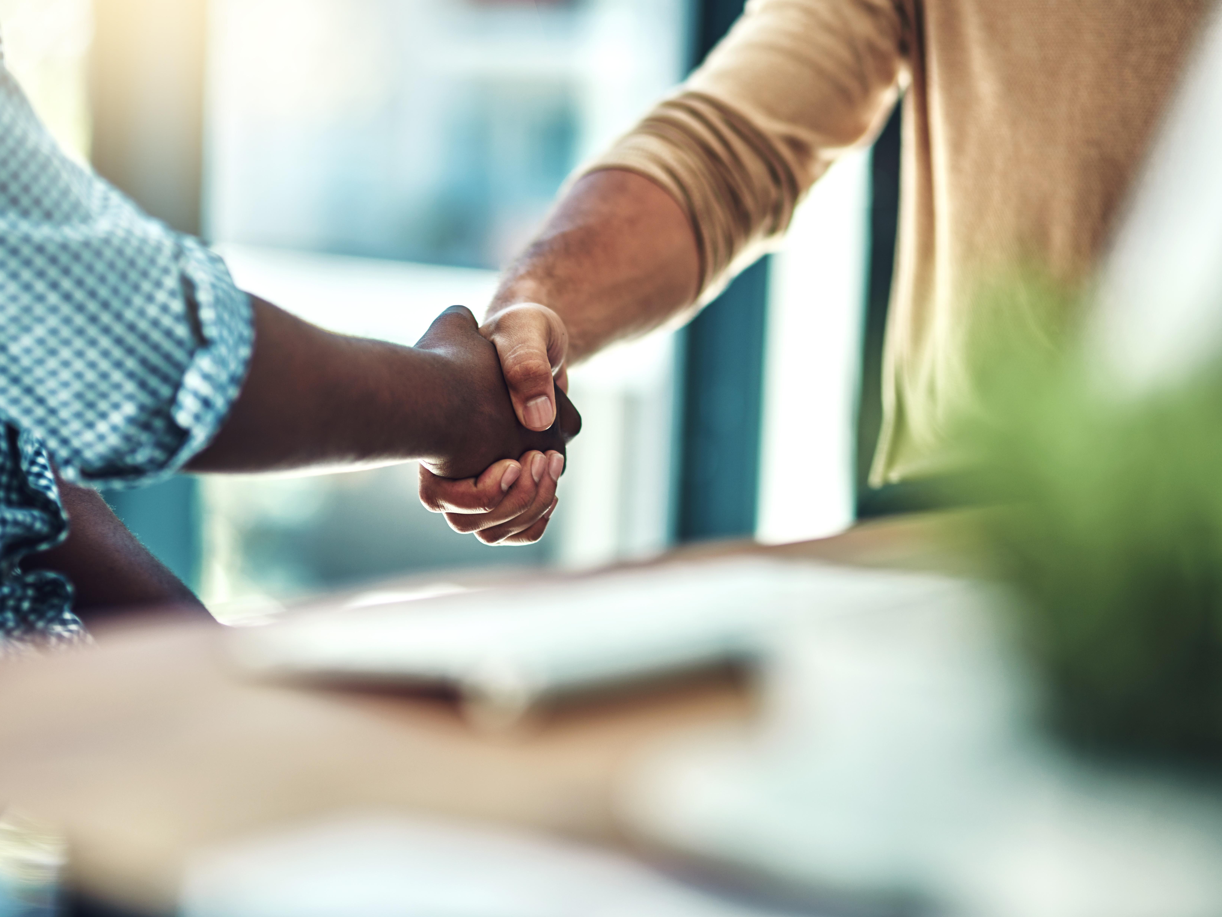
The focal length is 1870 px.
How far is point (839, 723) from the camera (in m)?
0.810
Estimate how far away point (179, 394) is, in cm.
105.0
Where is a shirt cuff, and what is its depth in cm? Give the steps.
Location: (205, 362)
Edge pixels: (166, 476), (224, 262)
Size in the image = sqrt((224 - 166)^2 + (476 - 262)^2) = 222 px
Real size: about 12.5 cm
Distance from the camera = focal length * real size / size in the image = 1870 * 12.5 / 222 = 105.3 cm
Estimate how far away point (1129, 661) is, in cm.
76.1
